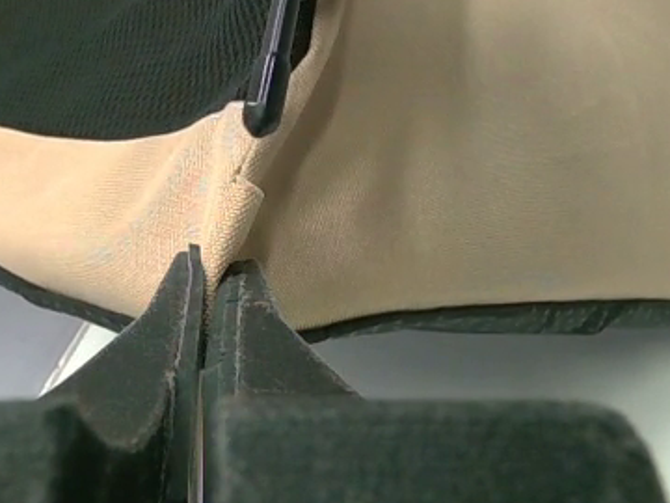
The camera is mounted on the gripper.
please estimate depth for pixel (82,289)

0.201 m

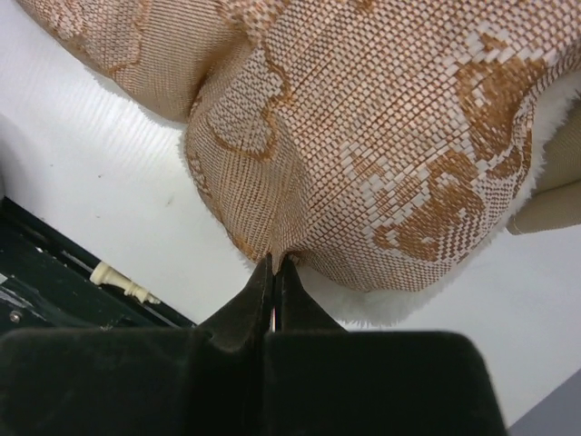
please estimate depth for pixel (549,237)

0.289 m

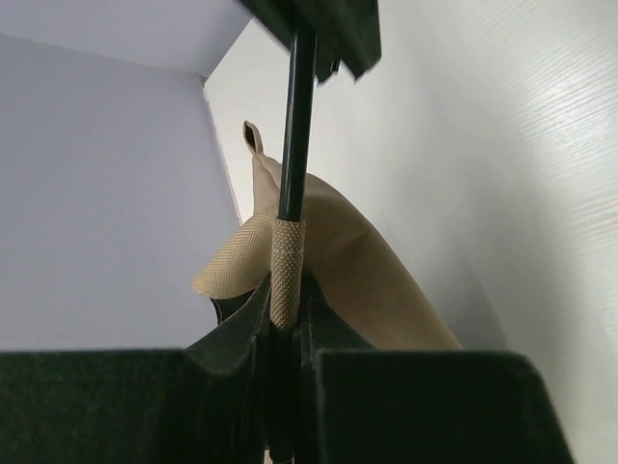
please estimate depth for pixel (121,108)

0.606 m

